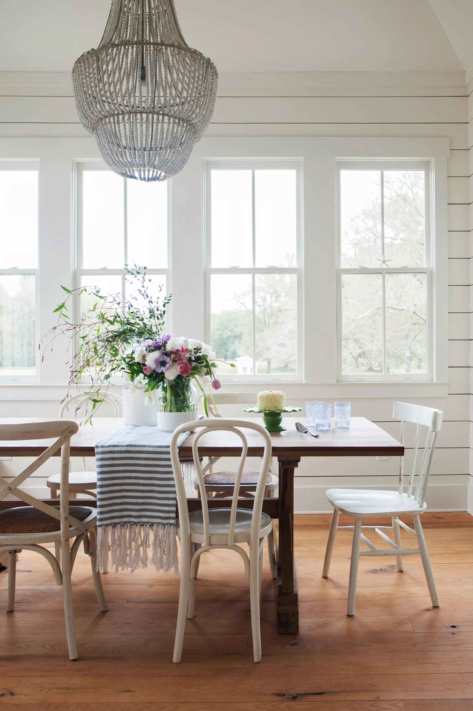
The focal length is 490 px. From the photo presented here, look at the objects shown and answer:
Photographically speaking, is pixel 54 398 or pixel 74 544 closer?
pixel 74 544

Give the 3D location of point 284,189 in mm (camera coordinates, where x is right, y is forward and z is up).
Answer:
(341, 3511, 1183)

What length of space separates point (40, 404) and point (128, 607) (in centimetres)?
173

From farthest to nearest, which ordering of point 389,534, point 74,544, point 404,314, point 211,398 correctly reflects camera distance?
point 404,314 > point 389,534 > point 211,398 > point 74,544

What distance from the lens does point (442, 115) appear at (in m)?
3.44

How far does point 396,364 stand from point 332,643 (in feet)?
6.77

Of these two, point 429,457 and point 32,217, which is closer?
point 429,457

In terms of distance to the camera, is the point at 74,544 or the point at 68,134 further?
the point at 68,134

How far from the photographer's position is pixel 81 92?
75.8 inches

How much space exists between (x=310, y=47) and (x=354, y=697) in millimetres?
3583

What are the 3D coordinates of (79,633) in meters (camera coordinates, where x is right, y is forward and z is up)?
(-0.63, 1.97, -1.11)

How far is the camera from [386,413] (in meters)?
3.41

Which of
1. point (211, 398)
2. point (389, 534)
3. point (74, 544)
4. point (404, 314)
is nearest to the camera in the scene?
point (74, 544)

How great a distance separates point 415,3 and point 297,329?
2.13 meters

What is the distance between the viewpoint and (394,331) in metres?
3.49

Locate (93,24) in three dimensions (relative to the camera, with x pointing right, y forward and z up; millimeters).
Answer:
(-910, 3126, 2105)

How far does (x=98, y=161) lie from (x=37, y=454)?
2.30m

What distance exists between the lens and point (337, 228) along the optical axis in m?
3.49

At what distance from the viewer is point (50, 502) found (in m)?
2.21

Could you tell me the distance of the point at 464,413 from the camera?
136 inches

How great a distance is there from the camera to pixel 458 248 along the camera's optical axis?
345 cm

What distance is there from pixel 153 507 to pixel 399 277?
2.45 metres

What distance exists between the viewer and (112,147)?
2007 mm
